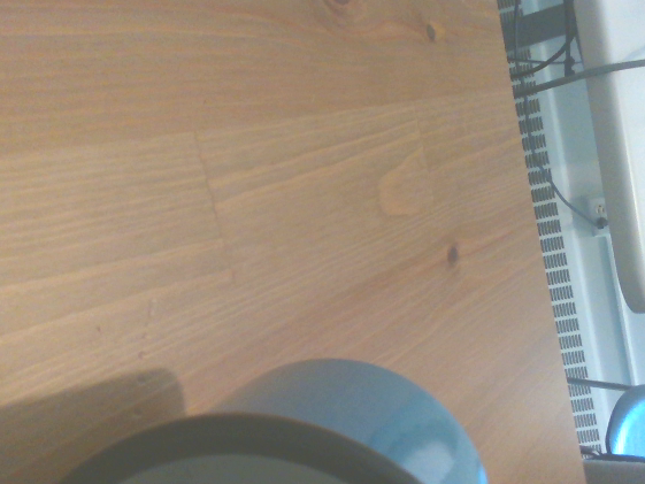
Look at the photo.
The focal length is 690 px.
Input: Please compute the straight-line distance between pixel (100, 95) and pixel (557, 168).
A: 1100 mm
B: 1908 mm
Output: B
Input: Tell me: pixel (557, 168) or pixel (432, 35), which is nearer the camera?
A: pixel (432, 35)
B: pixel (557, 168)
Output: A
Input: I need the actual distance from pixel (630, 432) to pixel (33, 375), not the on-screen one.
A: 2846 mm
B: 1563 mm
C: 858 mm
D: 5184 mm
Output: B
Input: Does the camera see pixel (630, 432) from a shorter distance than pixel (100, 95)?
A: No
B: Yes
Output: A
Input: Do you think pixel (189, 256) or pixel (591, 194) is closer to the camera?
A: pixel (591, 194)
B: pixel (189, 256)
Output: B
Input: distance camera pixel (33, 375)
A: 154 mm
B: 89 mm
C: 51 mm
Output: A
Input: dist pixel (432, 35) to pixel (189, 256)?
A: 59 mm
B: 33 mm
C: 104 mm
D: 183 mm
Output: D
